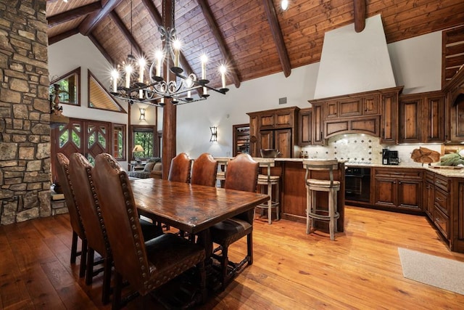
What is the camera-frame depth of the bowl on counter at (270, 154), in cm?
352.0
